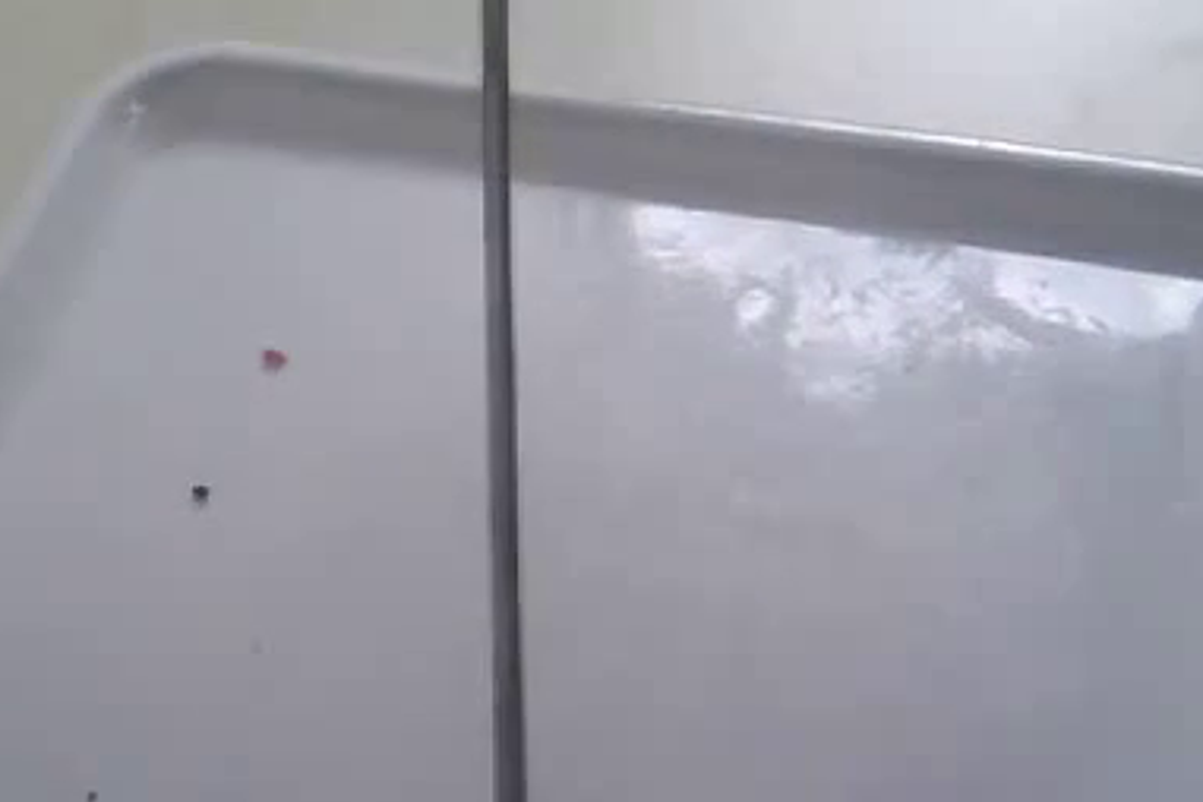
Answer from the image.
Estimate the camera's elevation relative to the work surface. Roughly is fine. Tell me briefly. It's 0.23 m up.
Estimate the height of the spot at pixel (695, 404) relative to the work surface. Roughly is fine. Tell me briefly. It's 0.00 m up.
